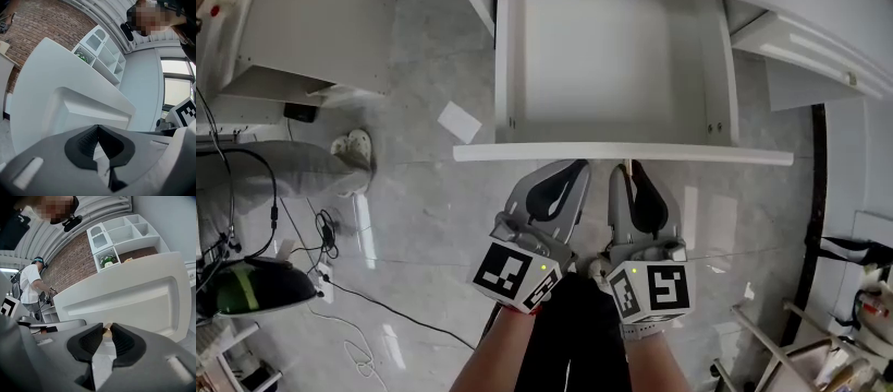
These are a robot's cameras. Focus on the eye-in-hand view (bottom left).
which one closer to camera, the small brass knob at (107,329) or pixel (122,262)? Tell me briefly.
The small brass knob at (107,329) is closer to the camera.
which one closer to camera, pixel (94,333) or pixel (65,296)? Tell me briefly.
Pixel (94,333) is closer to the camera.
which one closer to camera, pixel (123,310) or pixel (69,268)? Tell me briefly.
Pixel (123,310) is closer to the camera.
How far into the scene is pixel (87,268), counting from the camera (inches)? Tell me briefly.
About 44.6 inches.
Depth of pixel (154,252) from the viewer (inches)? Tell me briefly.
That's 22.5 inches.
